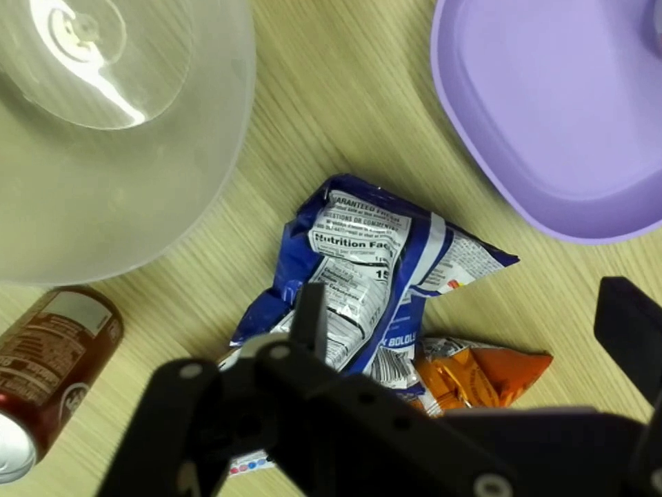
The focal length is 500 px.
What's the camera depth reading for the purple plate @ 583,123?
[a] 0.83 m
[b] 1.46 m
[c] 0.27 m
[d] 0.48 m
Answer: c
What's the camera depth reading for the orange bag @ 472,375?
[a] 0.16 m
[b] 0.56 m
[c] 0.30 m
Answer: c
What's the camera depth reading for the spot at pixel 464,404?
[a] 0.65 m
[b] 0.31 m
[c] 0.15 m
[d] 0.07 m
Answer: b
